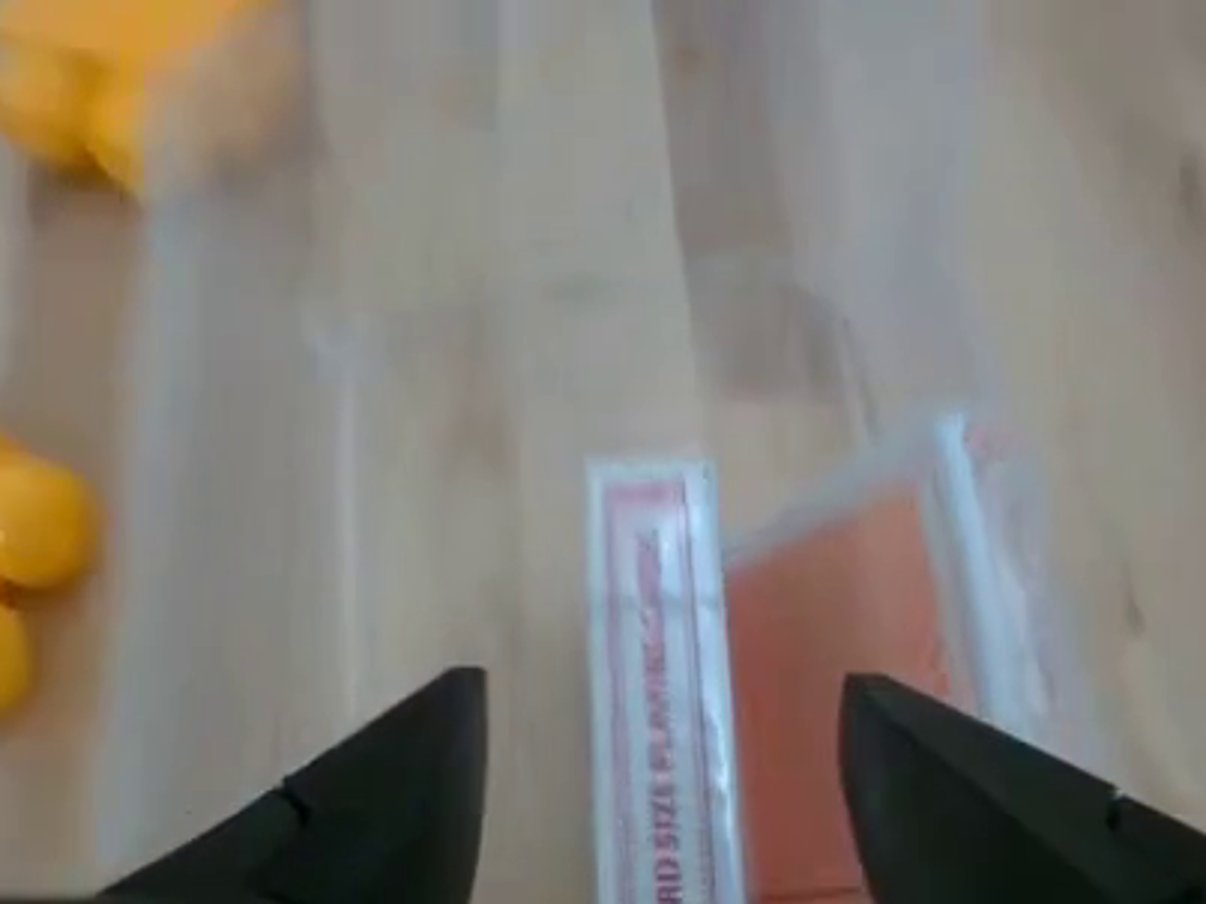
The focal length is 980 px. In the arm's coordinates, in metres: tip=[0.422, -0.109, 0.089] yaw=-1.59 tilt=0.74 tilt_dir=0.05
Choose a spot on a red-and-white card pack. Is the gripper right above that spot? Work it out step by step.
Red-and-white card pack: at (659, 785)
Where the gripper would land: (662, 746)
Offset right in the picture ≈ -0.001 m
Offset up in the picture ≈ -0.005 m
Picture right, in the arm's axes = (cos(yaw), sin(yaw)) = (cos(-1.59), sin(-1.59)) = (-0.019, -1.000)
Picture up, in the arm's axes = (-sin(yaw), cos(yaw)) = (1.000, -0.019)
Move = offset right * picture right + offset up * picture up = -0.001 * (-0.019, -1.000) + (-0.005) * (1.000, -0.019) = (-0.005, 0.001) m
Goal = tip + move = (0.422, -0.109) + (-0.005, 0.001) = (0.417, -0.108) m
Length of the move = sqrt((-0.005)^2 + 0.001^2) = 0.005 m
Lined up (within 0.02 m)? 0.005 < 0.02, so yes
